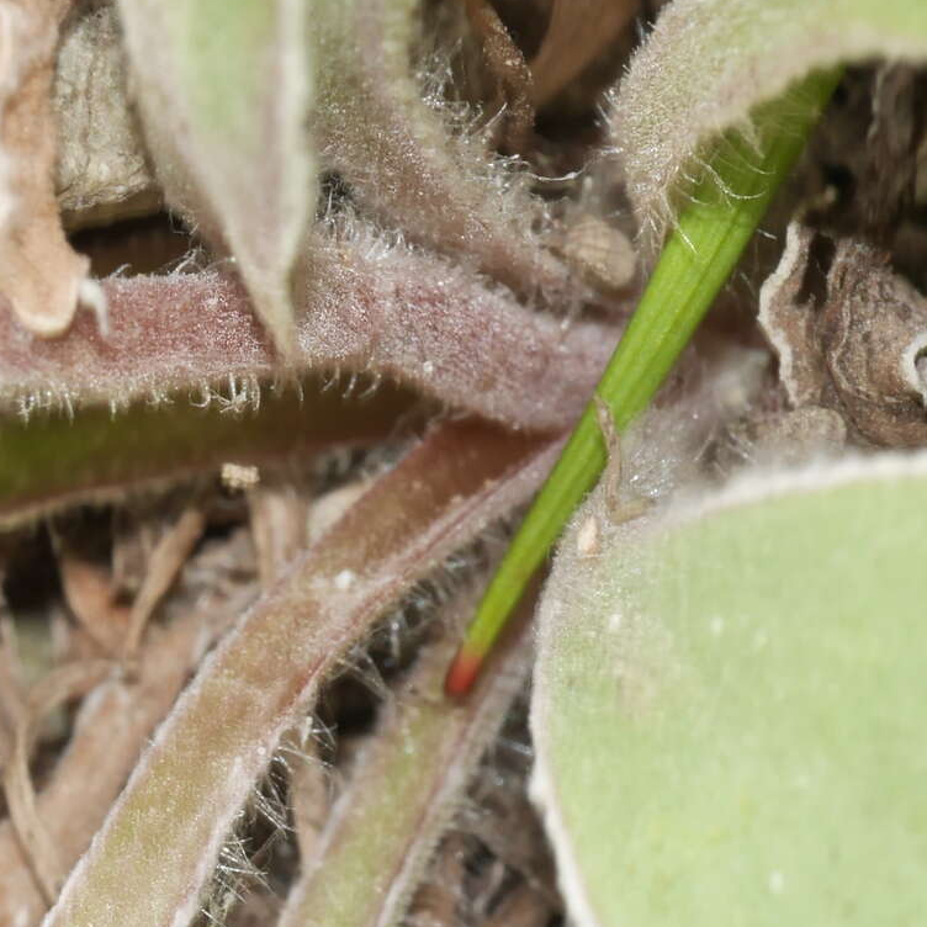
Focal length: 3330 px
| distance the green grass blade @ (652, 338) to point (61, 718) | 4 centimeters. |
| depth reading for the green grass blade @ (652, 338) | 13 centimeters. |
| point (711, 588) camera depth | 12 centimeters. |
